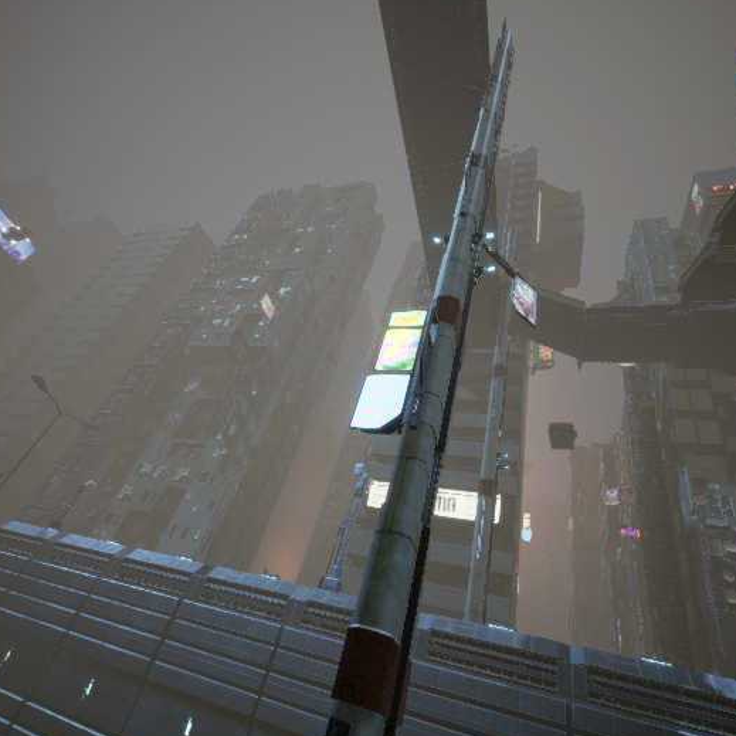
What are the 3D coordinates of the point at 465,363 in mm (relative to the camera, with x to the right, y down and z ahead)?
(9382, -256, 44573)

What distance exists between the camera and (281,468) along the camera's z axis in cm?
5463

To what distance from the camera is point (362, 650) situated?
7.39 meters

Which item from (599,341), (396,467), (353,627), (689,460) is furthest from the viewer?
(599,341)

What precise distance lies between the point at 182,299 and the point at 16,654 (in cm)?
5270

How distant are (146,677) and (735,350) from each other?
140 ft

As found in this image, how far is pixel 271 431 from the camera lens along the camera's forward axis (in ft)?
172

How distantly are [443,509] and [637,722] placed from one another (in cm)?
1932

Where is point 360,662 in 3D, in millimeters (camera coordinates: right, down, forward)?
(-129, 4900, 7256)

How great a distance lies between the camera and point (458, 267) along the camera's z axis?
14221 mm

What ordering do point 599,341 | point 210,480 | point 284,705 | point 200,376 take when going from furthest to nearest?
1. point 200,376
2. point 210,480
3. point 599,341
4. point 284,705

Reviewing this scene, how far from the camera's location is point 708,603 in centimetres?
2636

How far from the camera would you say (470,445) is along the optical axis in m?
38.0

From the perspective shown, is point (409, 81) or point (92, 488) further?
point (92, 488)

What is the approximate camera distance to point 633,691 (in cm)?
1641

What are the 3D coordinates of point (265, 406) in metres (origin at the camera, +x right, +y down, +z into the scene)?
(-11.78, 4.53, 51.23)

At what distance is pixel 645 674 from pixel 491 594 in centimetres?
1374

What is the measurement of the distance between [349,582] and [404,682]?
2608 cm

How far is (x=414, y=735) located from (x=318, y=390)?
49.3 meters

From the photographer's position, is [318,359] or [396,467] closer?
[396,467]

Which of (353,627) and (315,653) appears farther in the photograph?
(315,653)

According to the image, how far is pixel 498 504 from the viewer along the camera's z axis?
109 ft

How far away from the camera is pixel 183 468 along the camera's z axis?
157 feet
